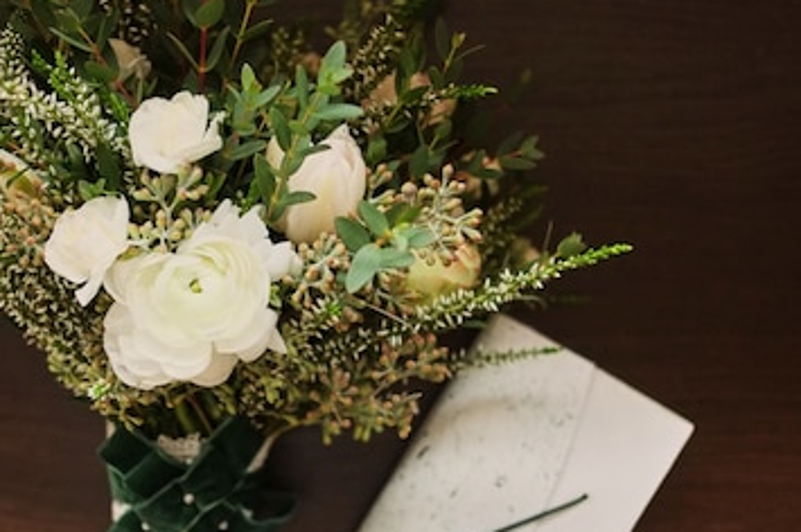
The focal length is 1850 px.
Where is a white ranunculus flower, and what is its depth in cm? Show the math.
Pixel: (197, 303)
Endpoints: (113, 368), (285, 242)
Apparent size = sqrt((285 - 113)^2 + (368 - 242)^2) = 213 px
Actual size ≈ 8.6 cm
Distance from the camera = focal length * actual size / apparent size = 1850 * 8.6 / 213 = 74.7 cm
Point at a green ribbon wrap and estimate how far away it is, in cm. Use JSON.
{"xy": [181, 510], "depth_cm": 91.0}
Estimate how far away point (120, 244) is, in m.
0.748
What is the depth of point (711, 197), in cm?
101.7
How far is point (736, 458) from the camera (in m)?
1.000
